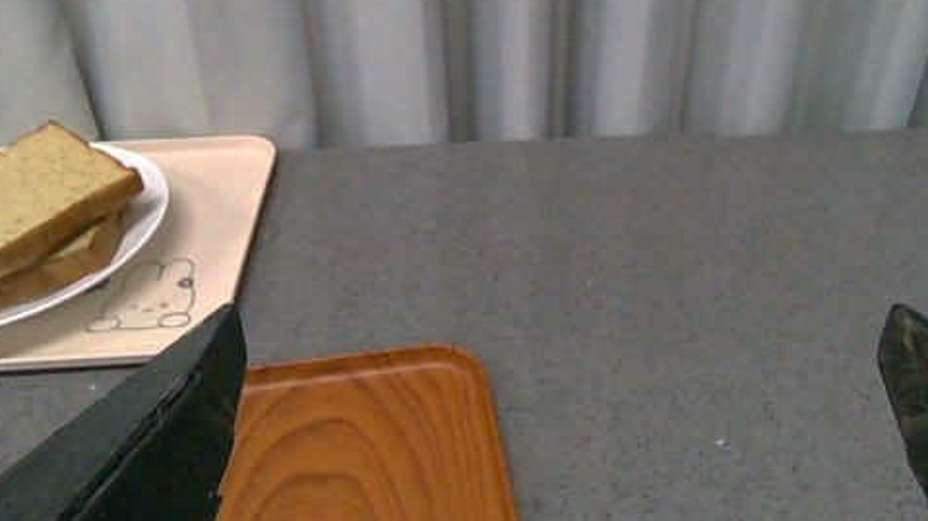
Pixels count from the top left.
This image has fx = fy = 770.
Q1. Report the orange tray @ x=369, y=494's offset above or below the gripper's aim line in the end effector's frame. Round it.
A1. down by 28 cm

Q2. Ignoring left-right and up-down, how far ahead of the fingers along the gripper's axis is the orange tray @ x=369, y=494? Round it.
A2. 18 cm

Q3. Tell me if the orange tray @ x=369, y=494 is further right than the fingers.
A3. no

